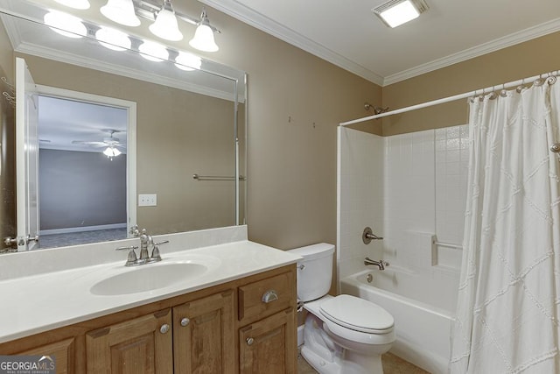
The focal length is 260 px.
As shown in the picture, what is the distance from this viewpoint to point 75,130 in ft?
3.90

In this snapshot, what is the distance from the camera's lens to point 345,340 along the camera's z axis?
1.51 metres

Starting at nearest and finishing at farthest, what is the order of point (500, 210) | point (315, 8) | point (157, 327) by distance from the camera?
1. point (157, 327)
2. point (500, 210)
3. point (315, 8)

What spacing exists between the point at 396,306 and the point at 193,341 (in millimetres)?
1539

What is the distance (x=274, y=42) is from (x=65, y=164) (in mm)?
1525

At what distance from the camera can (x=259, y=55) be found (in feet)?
5.98

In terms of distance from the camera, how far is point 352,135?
2.46 m

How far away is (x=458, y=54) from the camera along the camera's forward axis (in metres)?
2.29

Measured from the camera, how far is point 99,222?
1.25 meters

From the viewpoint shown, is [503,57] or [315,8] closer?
[315,8]

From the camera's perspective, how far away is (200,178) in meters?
1.57

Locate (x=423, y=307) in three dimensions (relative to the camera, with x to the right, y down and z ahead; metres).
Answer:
(0.99, 0.83, 1.78)

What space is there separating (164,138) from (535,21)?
8.72ft

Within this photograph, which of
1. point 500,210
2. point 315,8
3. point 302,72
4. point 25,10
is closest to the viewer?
point 25,10

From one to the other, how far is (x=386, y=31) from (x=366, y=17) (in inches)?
10.3

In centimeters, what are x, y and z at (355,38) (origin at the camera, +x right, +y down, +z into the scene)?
(60, -118, 205)

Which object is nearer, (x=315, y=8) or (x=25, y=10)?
(x=25, y=10)

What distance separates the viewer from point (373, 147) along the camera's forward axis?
271 centimetres

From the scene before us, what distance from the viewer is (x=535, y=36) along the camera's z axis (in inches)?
76.8

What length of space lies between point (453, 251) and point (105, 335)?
8.60 ft

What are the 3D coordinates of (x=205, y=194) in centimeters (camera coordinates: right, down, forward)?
(-46, 4, 158)

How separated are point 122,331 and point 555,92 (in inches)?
83.6

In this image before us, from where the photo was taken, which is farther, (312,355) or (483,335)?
(312,355)
